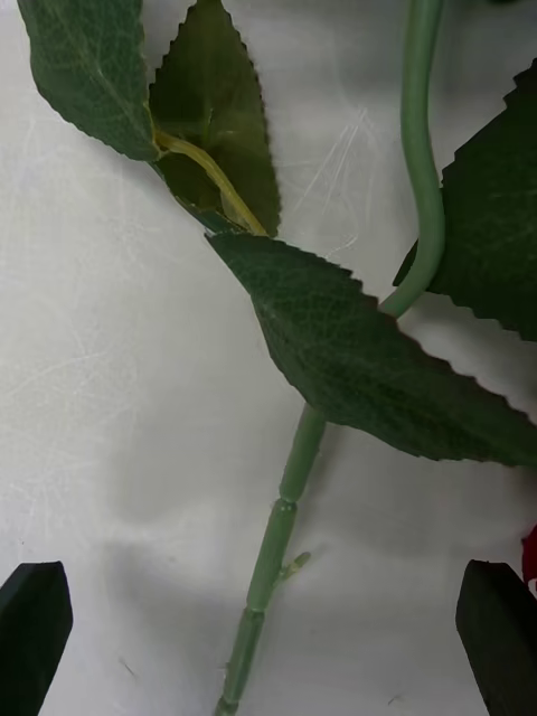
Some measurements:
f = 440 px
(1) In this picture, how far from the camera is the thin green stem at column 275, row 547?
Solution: The thin green stem at column 275, row 547 sits about 109 mm away.
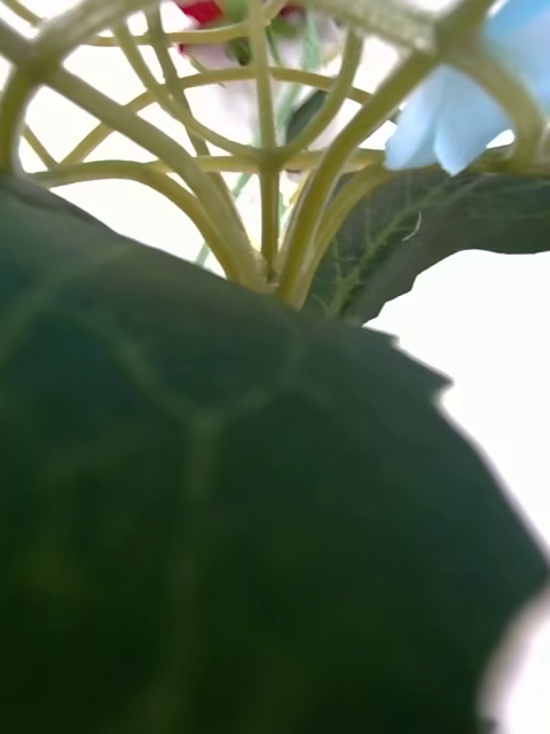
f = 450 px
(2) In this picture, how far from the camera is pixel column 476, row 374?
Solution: Pixel column 476, row 374 sits about 261 mm away.
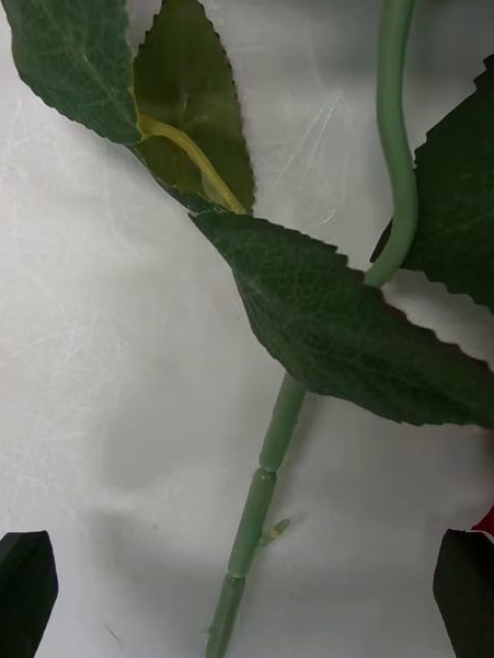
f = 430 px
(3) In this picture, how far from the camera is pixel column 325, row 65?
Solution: Pixel column 325, row 65 sits about 94 mm away.
